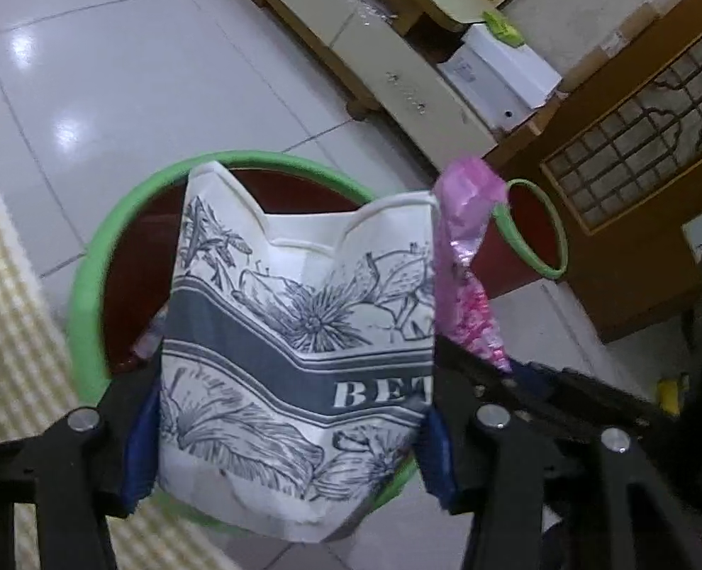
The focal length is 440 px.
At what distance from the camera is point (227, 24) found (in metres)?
0.97

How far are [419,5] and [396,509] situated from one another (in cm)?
105.3

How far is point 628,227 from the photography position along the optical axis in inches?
44.87

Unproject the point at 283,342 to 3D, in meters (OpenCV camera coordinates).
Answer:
(-0.013, 0.012, 0.087)

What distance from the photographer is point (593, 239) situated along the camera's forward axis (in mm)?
1236

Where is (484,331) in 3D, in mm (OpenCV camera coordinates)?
(61, 22, 191)

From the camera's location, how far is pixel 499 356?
18.9 centimetres

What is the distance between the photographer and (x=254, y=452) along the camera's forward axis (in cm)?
7.4

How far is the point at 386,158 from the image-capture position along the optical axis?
1.10m

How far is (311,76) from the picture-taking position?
106.8 centimetres

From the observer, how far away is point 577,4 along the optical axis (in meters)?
0.92

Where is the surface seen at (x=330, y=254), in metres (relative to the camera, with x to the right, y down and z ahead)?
(-0.005, -0.007, 0.100)

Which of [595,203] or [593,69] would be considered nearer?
[593,69]

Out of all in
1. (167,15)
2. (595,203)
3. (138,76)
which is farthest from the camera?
(595,203)

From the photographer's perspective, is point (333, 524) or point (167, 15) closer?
point (333, 524)

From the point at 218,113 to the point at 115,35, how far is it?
327 millimetres

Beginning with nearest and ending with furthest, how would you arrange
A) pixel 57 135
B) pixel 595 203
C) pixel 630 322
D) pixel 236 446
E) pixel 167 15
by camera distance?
1. pixel 236 446
2. pixel 57 135
3. pixel 167 15
4. pixel 595 203
5. pixel 630 322

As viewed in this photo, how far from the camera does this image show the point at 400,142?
116.4 centimetres

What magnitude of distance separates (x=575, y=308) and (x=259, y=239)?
60.41 inches

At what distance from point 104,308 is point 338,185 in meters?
0.18

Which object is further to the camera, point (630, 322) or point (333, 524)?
point (630, 322)

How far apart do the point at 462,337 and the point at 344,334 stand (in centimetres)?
11.3

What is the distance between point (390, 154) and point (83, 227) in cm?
78.5
